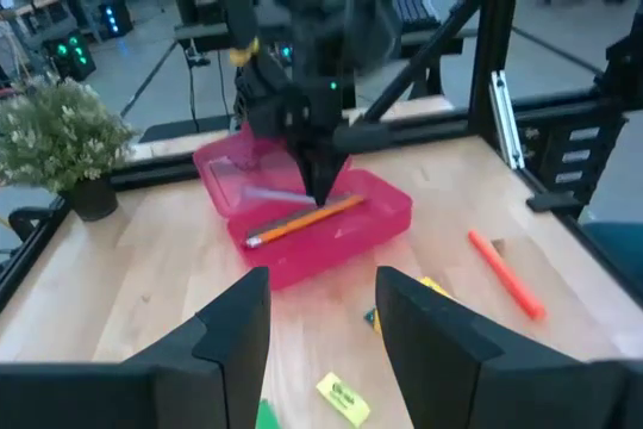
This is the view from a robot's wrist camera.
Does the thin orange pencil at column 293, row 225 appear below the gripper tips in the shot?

no

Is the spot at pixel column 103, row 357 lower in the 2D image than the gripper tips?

yes

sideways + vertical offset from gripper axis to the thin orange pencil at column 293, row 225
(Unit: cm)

left: 0.7, down: 13.4

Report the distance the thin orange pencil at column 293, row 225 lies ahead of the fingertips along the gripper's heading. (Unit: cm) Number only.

39.3

